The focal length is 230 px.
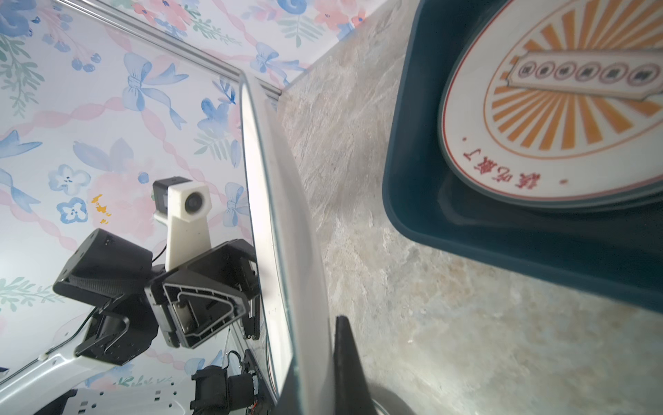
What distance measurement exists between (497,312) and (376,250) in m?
0.145

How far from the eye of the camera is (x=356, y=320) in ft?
1.080

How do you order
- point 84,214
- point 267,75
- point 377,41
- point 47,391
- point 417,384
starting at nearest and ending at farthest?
1. point 417,384
2. point 47,391
3. point 377,41
4. point 84,214
5. point 267,75

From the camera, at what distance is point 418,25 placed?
0.758 ft

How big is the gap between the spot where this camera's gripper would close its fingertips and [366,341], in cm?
25.3

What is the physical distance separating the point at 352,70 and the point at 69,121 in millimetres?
690

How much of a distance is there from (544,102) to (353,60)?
34.3cm

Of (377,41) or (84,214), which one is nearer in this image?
(377,41)

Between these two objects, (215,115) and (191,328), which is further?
(215,115)

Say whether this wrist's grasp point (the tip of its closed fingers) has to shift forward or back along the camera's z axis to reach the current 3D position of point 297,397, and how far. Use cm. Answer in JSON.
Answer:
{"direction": "back", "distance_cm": 3.7}

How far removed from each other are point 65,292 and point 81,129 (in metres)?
0.569

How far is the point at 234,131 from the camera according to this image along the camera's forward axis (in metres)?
0.787

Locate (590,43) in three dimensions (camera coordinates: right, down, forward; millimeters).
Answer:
(181, -101, 154)

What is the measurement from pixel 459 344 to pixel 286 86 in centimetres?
75.7

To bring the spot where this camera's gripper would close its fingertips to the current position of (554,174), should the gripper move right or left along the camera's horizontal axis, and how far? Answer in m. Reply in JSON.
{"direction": "right", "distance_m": 0.159}

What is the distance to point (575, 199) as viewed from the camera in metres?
0.144

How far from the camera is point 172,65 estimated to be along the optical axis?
681 millimetres

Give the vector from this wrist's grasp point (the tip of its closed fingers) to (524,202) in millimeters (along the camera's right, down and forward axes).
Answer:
(146, -54, 69)

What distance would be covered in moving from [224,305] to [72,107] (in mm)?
707

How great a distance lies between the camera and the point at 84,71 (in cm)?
58.0

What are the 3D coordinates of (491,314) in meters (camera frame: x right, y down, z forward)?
(0.152, 0.086, 0.201)

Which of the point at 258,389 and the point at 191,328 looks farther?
the point at 258,389

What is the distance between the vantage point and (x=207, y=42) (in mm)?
646

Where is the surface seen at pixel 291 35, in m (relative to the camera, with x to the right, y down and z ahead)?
(-0.060, -0.381, 0.553)

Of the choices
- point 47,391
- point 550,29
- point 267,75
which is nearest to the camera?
point 550,29

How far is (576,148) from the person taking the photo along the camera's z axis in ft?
0.494

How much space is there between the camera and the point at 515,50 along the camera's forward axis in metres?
0.191
